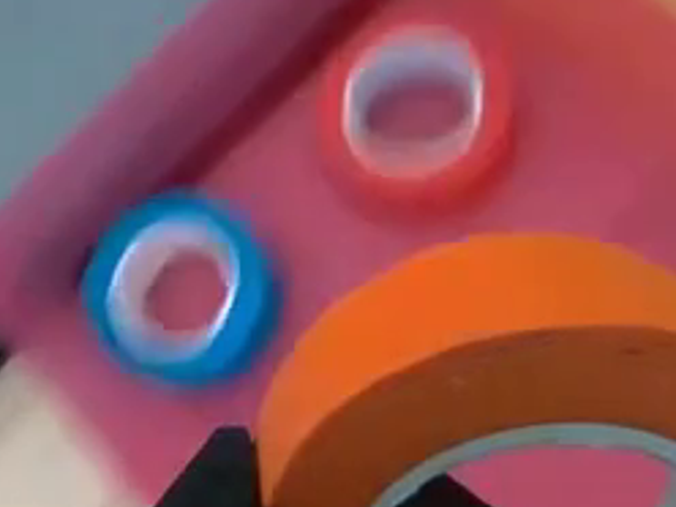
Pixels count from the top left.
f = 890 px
**Question:** If the orange tape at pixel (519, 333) started tipping sideways toward the blue tape roll, which side of the orange tape, left or right as the camera sees it, would need a brace? Answer in JSON.
**Answer:** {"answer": "left"}

**Question:** Reading the scene left to right like a line of text, which comes first, the blue tape roll or the orange tape? Answer in JSON.
**Answer:** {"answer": "the blue tape roll"}

**Question:** In a depth image where larger numbers mean farther from the camera, which would have the smaller value, the blue tape roll or the orange tape? Answer in JSON.
**Answer:** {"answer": "the orange tape"}

